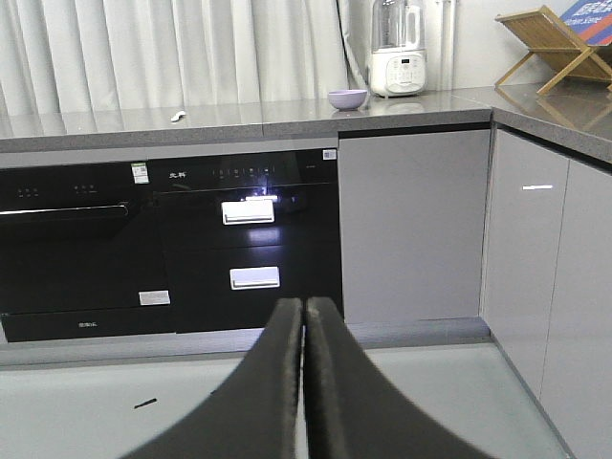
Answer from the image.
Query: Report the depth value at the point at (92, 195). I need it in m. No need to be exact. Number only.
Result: 1.5
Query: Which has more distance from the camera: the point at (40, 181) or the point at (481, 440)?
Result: point at (40, 181)
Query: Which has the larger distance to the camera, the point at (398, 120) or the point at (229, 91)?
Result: point at (229, 91)
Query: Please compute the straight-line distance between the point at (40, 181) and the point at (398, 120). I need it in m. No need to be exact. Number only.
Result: 1.1
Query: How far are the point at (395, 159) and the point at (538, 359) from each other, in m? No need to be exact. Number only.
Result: 0.7
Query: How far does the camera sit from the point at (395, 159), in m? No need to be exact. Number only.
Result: 1.4
